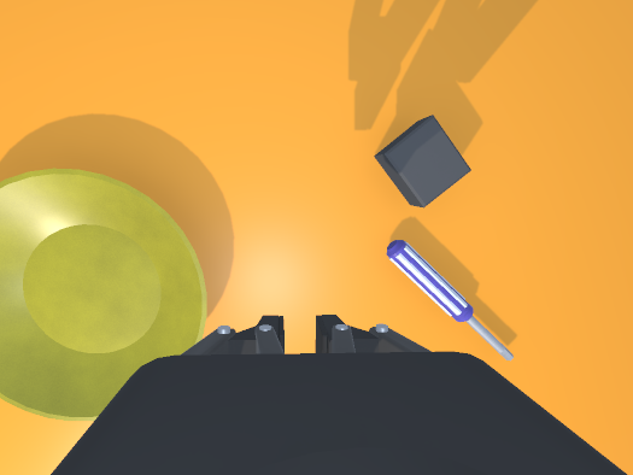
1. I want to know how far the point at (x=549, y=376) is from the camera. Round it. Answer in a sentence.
That's 10 inches.
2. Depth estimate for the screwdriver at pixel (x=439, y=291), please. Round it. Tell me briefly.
Close to 9 inches.
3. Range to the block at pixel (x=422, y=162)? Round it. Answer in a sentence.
It's 8 inches away.
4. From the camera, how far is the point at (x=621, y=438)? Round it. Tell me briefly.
Estimated at 11 inches.
